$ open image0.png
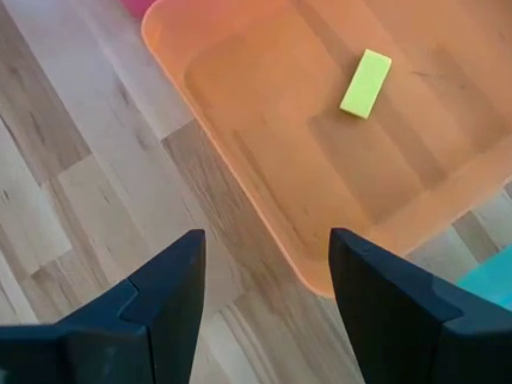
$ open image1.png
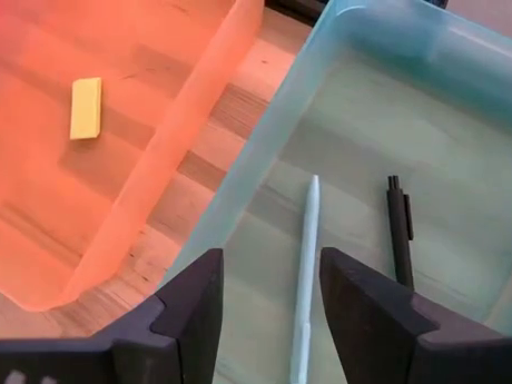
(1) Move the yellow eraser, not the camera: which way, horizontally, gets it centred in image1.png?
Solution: Right
